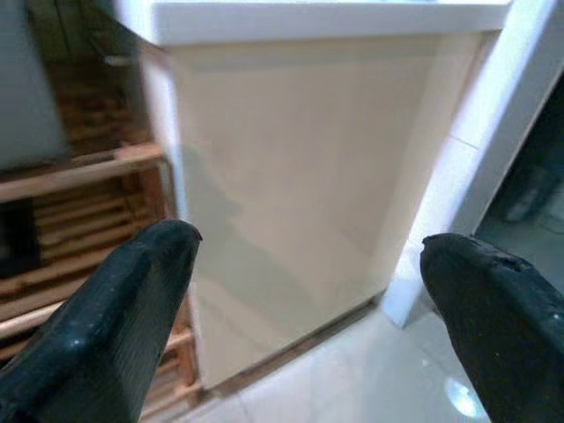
<question>What is the depth value of the surface at [231, 85]?
A: 46.8 inches
B: 82.6 inches
C: 15.1 inches
D: 26.6 inches</question>
<answer>C</answer>
<question>How far does the surface at [347, 55] lie from the point of view of this shot?
A: 32.0 inches
B: 9.2 inches
C: 17.2 inches
D: 4.9 inches</question>
<answer>C</answer>
<question>Please tell me the depth of the surface at [1, 161] as seen from the camera.
A: 9.0 inches
B: 13.7 inches</question>
<answer>B</answer>
<question>What's the camera's distance to the surface at [448, 284]?
A: 1.8 inches
B: 3.5 inches
C: 6.7 inches
D: 0.9 inches</question>
<answer>B</answer>
<question>What's the depth to the surface at [498, 109]?
A: 22.3 inches
B: 10.3 inches
C: 4.8 inches
D: 48.3 inches</question>
<answer>A</answer>
<question>The surface at [186, 248] — depth?
A: 3.7 inches
B: 6.8 inches</question>
<answer>A</answer>
